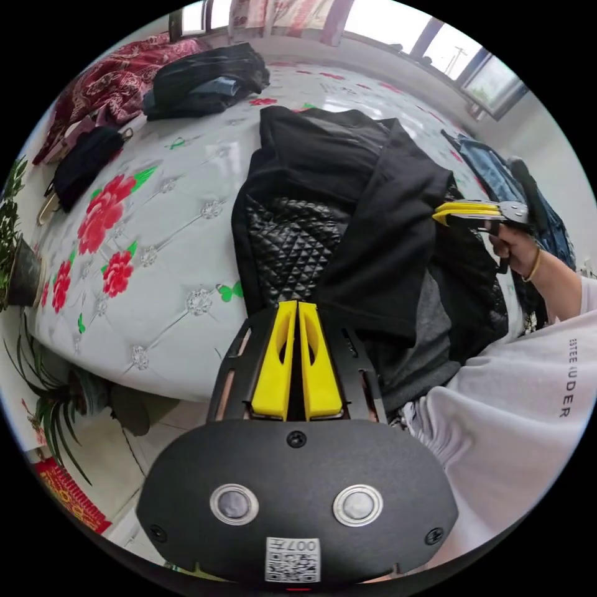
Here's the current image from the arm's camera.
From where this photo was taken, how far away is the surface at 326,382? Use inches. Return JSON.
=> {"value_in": 2.8}
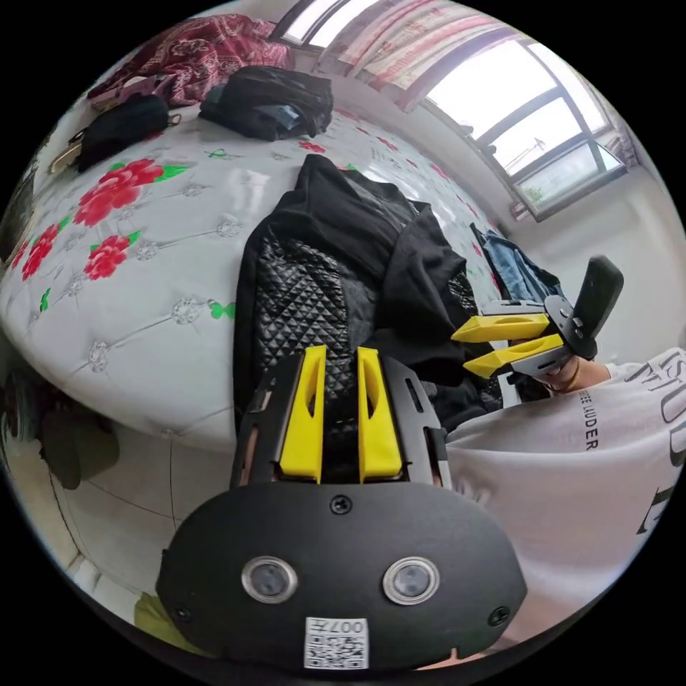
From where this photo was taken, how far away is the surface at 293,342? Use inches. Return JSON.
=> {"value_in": 8.3}
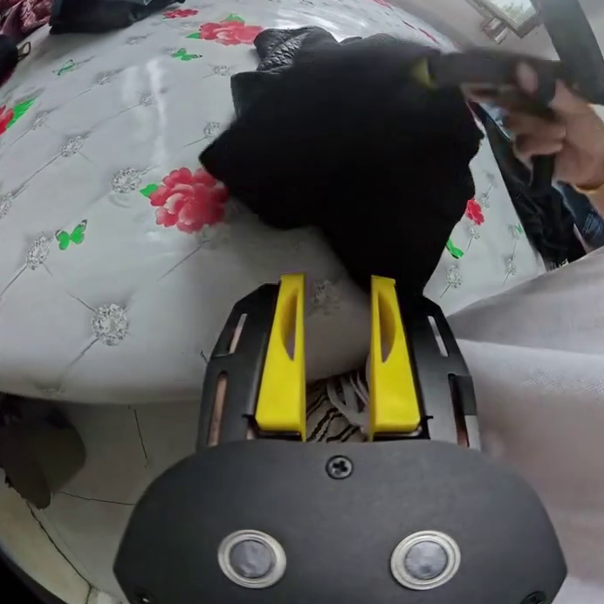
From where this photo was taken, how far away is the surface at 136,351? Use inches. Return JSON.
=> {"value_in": 6.8}
